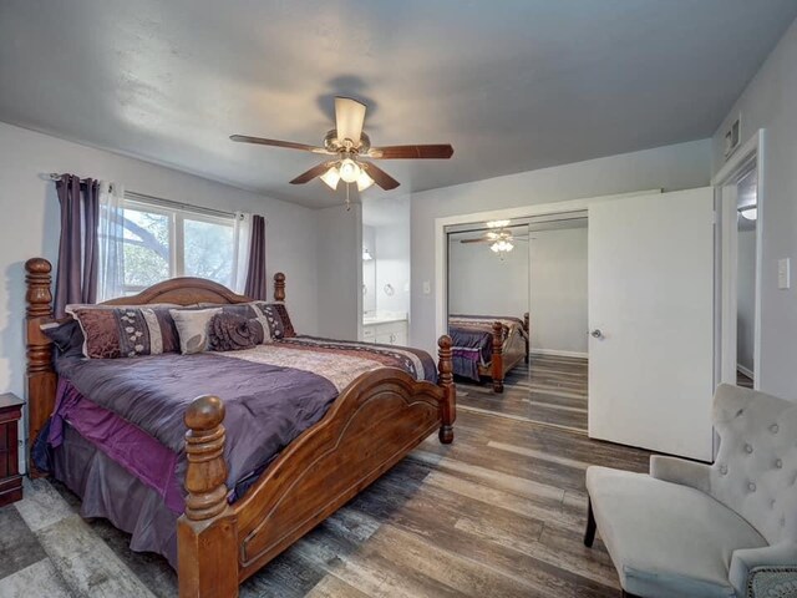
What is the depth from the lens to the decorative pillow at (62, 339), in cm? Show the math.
Edge pixels: (41, 331), (82, 331)
Physical size across the view ≈ 28.2 cm
Apparent size = 82 − 41 = 41 px
Focal length ≈ 340 px
Depth = focal length × physical size / apparent size = 340 × 28.2 / 41 = 233.9 cm
